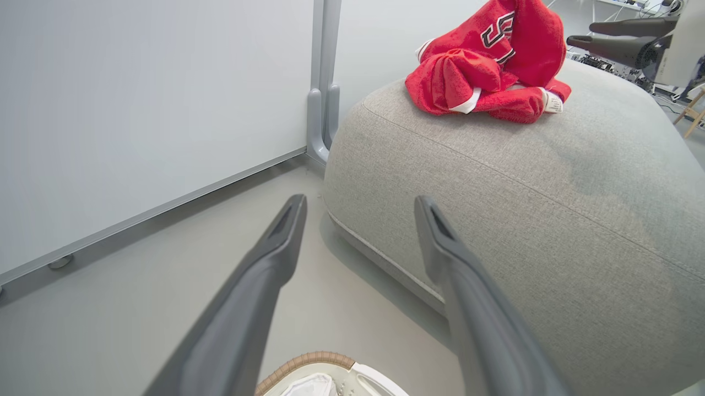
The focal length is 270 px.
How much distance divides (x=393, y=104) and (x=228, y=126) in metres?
0.347

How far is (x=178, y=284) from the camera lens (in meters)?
0.476

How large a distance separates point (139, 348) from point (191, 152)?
0.341 meters

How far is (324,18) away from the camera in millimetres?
591

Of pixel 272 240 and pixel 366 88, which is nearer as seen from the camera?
pixel 272 240

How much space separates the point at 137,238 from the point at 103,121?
0.265 metres

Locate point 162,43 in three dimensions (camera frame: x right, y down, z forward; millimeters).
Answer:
(-286, -219, 387)

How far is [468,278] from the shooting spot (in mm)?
72

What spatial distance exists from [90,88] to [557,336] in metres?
0.685

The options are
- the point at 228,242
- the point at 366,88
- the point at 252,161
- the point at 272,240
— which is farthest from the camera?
the point at 366,88

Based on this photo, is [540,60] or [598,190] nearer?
[598,190]

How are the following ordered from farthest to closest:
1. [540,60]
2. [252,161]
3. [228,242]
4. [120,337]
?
[252,161]
[228,242]
[120,337]
[540,60]

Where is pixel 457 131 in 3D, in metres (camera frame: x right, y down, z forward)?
(0.140, -0.077, 0.354)

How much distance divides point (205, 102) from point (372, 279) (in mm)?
467

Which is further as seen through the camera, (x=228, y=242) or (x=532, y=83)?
(x=228, y=242)

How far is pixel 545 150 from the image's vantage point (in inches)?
12.79

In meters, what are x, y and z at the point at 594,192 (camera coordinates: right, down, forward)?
(0.267, 0.004, 0.286)

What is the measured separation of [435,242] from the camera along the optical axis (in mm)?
84

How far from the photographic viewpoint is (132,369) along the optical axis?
14.49 inches

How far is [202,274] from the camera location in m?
0.499

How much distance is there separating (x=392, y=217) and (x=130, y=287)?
1.570 feet

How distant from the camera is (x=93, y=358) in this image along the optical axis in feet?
1.209

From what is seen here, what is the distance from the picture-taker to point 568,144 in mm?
333
